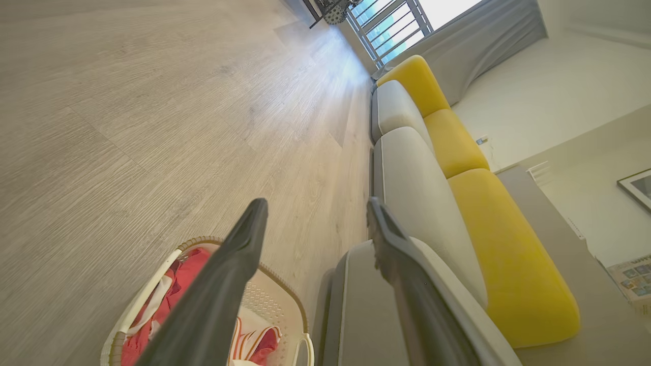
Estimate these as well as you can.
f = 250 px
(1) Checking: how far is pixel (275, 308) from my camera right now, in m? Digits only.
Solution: 0.502
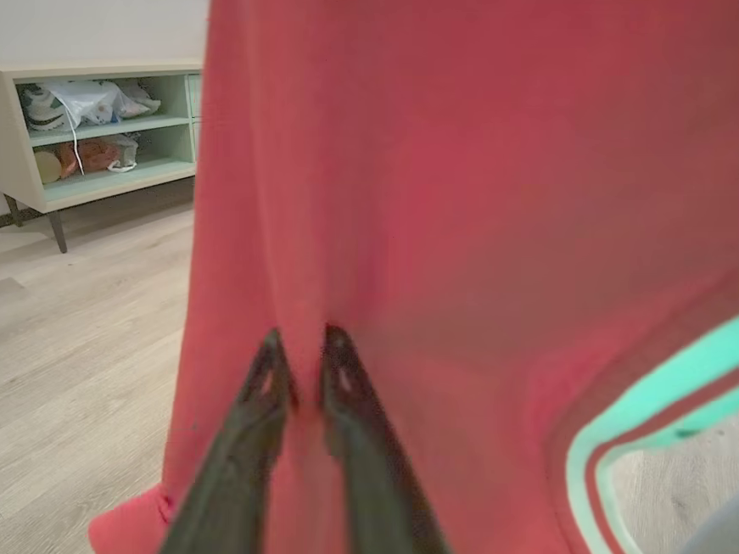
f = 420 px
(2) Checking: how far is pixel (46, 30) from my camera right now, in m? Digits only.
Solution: 1.237
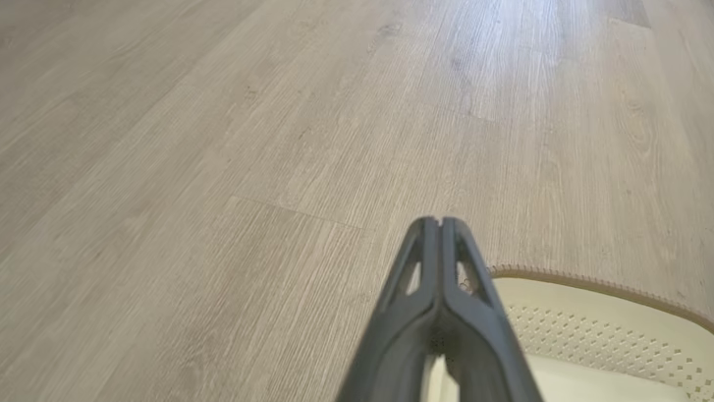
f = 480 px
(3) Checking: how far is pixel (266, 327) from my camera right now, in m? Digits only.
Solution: 0.570
